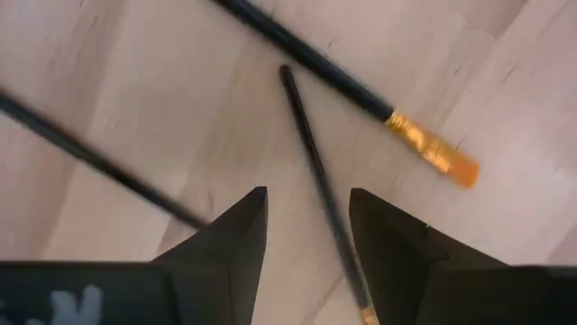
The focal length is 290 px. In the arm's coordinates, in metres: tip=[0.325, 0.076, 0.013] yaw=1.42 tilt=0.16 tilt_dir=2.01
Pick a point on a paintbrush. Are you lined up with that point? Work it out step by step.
Paintbrush: pixel (317, 171)
Spot straight below the gripper: (302, 190)
Error right in the picture ≈ 0.007 m
Error up in the picture ≈ 0.009 m
Picture right, in the arm's axes = (cos(yaw), sin(yaw)) = (cos(1.42), sin(1.42)) = (0.150, 0.989)
Picture up, in the arm's axes = (-sin(yaw), cos(yaw)) = (-0.989, 0.150)
Move = error right × picture right + error up × picture up = 0.007 × (0.150, 0.989) + 0.009 × (-0.989, 0.150) = (-0.008, 0.008) m
Target = tip + move = (0.325, 0.076) + (-0.008, 0.008) = (0.317, 0.084) m
Distance to move = √((-0.008)² + 0.008²) = 0.011 m
Lined up (within 0.02 m)? 0.011 < 0.02, so yes
